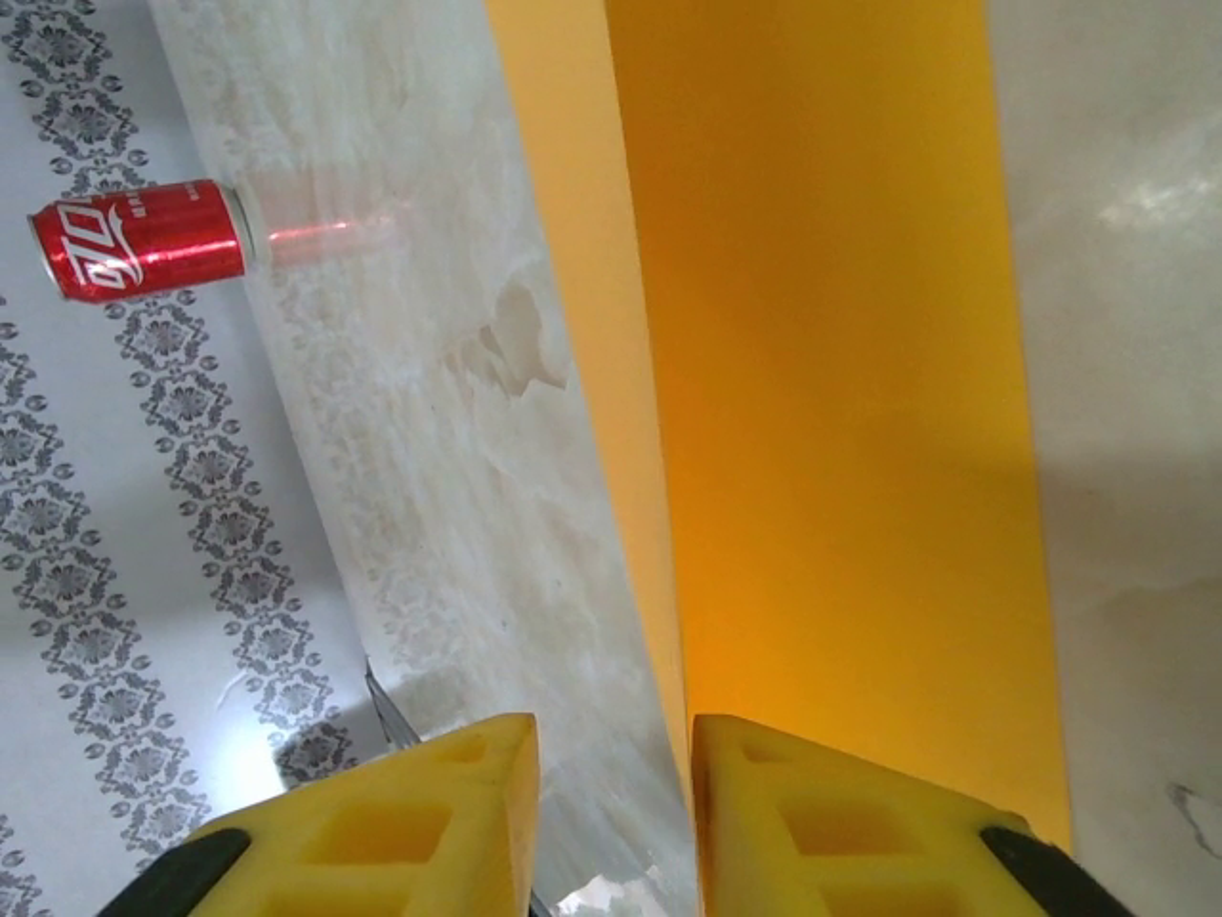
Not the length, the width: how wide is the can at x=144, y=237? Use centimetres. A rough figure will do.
Just about 6cm.

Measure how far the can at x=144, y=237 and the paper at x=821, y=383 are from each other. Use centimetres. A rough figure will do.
My estimate is 50cm.

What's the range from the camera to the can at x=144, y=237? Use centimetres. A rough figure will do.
Its depth is about 46cm.

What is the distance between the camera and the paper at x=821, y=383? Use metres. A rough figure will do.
Maybe 0.10m.

